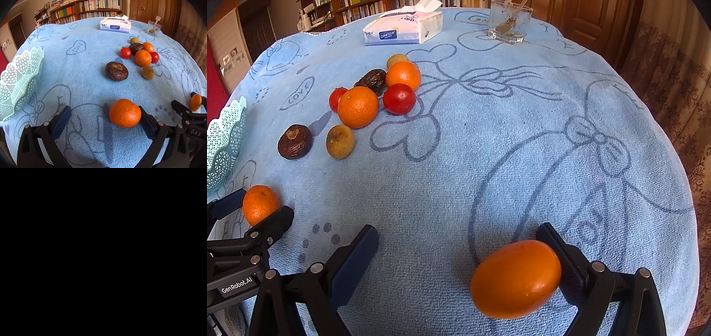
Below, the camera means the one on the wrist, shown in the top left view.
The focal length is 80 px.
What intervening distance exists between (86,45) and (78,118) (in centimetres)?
19.7

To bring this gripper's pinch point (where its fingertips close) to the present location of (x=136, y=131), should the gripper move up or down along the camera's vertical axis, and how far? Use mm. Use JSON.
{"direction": "down", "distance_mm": 29}

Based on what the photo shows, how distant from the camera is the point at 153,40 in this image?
0.802 feet

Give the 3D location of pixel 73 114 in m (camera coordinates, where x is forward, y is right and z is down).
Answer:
(0.105, -0.043, 0.044)

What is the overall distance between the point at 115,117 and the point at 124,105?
0.016 metres

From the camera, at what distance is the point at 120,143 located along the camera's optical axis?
79 millimetres

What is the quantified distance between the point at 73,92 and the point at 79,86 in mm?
16

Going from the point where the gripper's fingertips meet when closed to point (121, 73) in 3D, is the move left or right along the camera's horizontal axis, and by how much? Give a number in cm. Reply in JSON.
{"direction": "right", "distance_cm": 3.0}

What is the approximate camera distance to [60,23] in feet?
4.000

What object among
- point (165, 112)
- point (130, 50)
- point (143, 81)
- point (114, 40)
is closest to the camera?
point (165, 112)

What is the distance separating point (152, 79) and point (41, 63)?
0.702 ft

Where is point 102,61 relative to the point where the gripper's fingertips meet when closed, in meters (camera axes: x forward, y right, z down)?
(0.037, -0.001, -0.084)

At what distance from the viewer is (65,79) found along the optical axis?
14.2 cm

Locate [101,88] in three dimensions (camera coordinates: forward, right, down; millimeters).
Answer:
(130, -2, 7)

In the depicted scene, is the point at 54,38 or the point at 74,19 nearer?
the point at 54,38

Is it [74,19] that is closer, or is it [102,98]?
[102,98]

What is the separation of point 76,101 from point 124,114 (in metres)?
0.076

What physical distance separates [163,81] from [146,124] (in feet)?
0.392

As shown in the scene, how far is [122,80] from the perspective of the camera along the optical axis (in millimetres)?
128

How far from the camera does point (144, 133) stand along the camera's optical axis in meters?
0.084

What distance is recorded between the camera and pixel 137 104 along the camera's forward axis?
114 millimetres

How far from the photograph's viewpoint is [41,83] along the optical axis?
0.452 feet

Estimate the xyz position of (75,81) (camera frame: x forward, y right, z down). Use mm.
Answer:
(140, -50, -6)

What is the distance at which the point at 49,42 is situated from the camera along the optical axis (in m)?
0.250

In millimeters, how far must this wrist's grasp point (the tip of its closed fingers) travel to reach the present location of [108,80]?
44

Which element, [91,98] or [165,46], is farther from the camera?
[165,46]

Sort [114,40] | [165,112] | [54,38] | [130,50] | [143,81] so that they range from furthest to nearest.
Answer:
[54,38] > [114,40] > [130,50] > [143,81] > [165,112]
